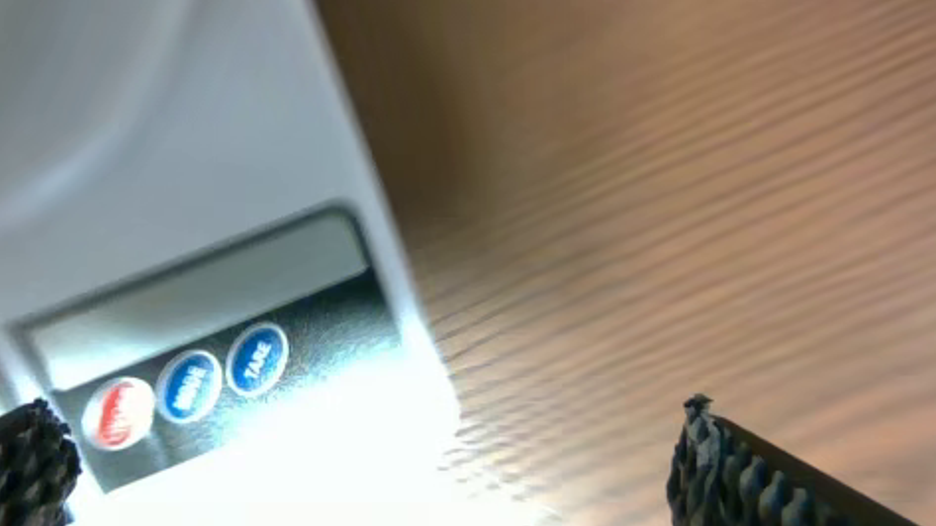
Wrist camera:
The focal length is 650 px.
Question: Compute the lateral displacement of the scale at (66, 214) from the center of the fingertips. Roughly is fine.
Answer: 6 centimetres to the left

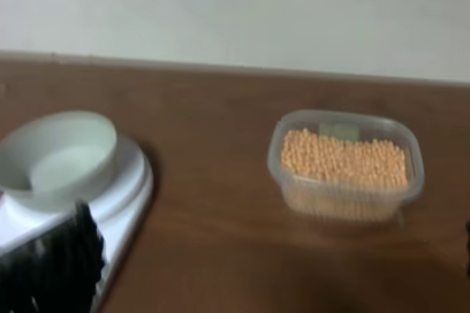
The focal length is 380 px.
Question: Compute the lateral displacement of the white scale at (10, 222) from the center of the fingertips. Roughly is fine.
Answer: 27 centimetres to the left

